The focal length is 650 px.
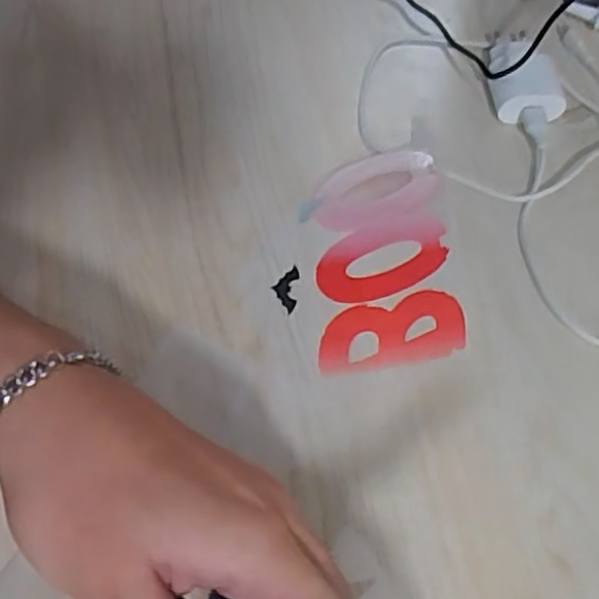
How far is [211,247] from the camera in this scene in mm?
377

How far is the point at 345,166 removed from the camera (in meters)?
0.407

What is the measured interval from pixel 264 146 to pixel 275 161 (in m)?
0.015

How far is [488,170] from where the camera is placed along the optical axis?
41.0 cm

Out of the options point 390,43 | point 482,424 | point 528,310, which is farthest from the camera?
point 390,43

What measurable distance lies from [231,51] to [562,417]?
0.318m

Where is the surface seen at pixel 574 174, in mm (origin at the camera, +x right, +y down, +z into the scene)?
(171, -76, 411)

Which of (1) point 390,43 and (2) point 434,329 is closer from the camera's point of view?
(2) point 434,329

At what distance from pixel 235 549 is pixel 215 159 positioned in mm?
263

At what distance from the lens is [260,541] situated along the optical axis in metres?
0.200

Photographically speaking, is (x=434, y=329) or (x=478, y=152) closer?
(x=434, y=329)

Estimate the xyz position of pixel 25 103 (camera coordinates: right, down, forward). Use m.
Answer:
(-0.177, -0.126, 0.434)

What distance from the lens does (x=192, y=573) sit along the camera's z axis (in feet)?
0.647

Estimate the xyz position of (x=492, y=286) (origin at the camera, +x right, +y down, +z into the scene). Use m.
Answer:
(0.110, -0.007, 0.372)

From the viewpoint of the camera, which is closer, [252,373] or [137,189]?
[252,373]

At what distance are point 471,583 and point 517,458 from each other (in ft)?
0.218

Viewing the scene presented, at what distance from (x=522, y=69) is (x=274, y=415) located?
0.870 feet

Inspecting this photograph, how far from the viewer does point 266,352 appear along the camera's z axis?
0.344 metres

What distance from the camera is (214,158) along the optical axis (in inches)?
15.82

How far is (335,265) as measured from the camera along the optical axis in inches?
14.73

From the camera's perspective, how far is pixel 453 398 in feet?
1.096

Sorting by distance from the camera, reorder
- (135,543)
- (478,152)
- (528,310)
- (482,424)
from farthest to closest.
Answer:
(478,152) → (528,310) → (482,424) → (135,543)

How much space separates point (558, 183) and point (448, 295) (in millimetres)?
108
